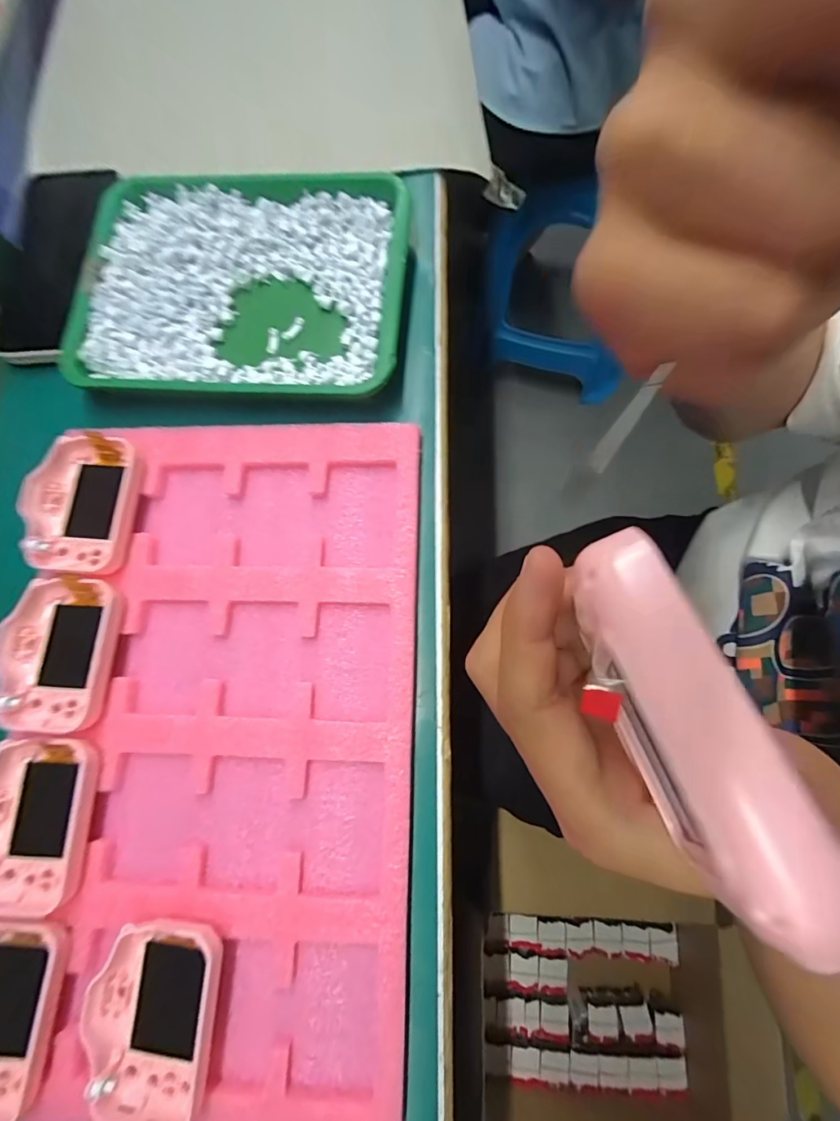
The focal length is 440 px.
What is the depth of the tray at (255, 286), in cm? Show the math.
Endpoints: (76, 286), (403, 286)
True span ≈ 21.5 cm
Span in the image = 403 - 76 = 327 px
Depth = focal length · true span / span in the image = 440 · 21.5 / 327 = 28.9 cm
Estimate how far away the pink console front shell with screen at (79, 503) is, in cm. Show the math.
Endpoints: (80, 431), (80, 575)
True span ≈ 8.7 cm
Span in the image = 575 - 431 = 144 px
Depth = focal length · true span / span in the image = 440 · 8.7 / 144 = 26.6 cm
